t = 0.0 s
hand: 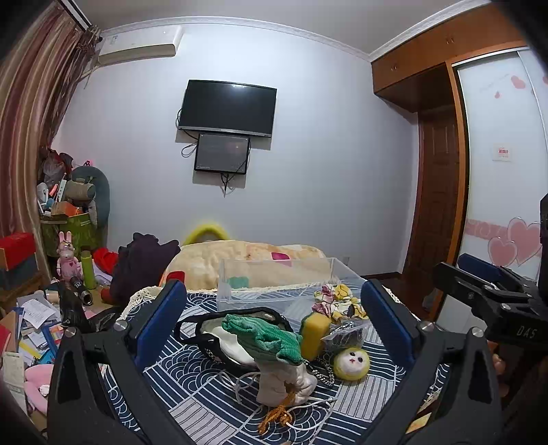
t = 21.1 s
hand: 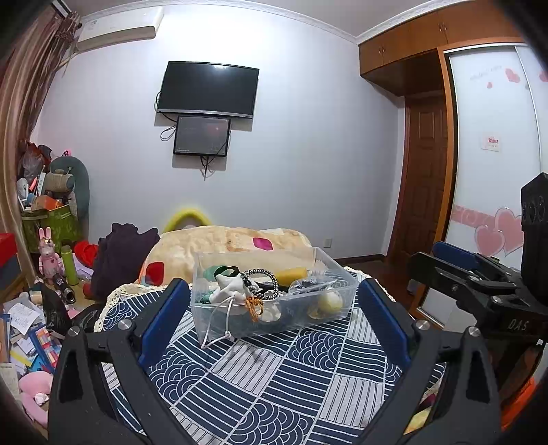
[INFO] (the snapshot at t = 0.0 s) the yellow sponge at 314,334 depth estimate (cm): 22
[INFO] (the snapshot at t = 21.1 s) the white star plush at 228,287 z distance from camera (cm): 25
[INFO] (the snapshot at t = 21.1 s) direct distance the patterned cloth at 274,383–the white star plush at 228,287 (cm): 14
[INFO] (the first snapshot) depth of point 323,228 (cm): 186
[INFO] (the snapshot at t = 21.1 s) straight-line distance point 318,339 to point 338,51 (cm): 235
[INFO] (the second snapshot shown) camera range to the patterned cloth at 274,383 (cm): 20
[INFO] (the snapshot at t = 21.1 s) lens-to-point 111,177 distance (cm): 124
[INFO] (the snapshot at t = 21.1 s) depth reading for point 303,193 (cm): 180
